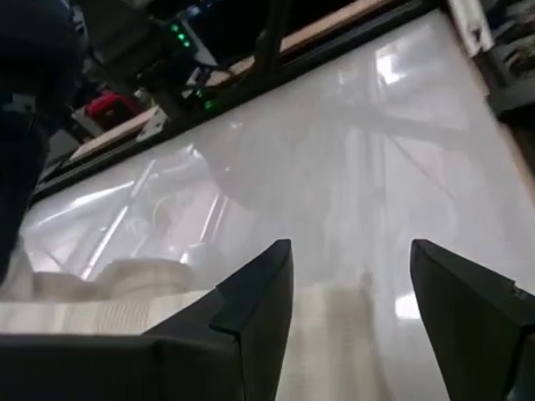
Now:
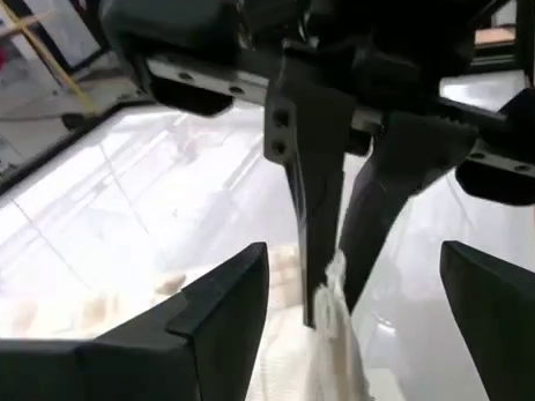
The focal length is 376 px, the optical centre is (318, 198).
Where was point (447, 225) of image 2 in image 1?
[414, 211]
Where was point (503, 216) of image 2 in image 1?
[476, 176]
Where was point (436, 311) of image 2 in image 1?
hidden
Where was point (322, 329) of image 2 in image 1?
moved
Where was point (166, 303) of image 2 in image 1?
on the gripper
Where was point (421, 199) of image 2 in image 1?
[373, 189]
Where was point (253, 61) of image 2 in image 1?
moved
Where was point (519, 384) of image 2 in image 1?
on the gripper
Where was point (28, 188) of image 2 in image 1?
out of view
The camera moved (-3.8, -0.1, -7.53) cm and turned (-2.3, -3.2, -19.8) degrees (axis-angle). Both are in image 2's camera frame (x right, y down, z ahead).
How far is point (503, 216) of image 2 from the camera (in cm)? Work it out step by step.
Match in image 1: (476, 176)
Lens distortion: small
Without the rotation = (476, 176) rotated by (2.3, 3.2, 19.8) degrees = (502, 220)
Disparity in y = 220 - 216 = 4 px, too small to triangulate
Estimated depth ~ 30.0 cm
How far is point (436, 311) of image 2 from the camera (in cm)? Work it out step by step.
Match in image 1: hidden, so can't triangulate
Estimated depth ~ 25.1 cm
